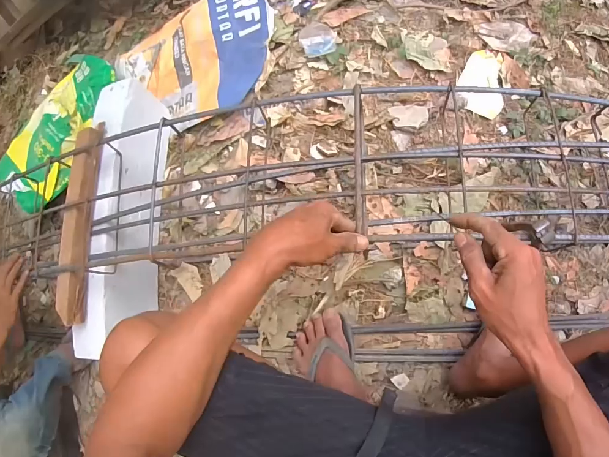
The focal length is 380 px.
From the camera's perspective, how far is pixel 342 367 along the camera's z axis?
0.639 m

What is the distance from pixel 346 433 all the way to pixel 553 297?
50.6cm

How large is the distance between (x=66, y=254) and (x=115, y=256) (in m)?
0.097

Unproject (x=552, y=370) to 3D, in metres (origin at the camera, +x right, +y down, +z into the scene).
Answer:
(0.228, 0.123, 0.273)

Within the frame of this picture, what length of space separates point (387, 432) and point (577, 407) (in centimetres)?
24.3

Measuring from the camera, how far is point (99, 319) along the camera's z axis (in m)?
0.614

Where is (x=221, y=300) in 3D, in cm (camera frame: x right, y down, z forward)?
(-7.7, 6.3, 33.6)

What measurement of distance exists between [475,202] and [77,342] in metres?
0.827

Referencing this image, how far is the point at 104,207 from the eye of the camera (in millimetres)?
660

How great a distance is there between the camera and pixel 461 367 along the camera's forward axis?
0.577 metres

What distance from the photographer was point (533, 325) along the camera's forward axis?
0.289 meters

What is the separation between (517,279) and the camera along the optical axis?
0.302 m

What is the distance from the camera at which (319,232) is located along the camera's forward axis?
0.391 metres

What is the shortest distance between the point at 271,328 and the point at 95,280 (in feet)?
1.185

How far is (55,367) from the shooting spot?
0.654 m

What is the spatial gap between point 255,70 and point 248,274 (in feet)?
2.006

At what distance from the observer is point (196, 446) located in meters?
0.379

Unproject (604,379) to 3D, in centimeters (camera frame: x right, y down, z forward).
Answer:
(32.5, 15.1, 28.7)
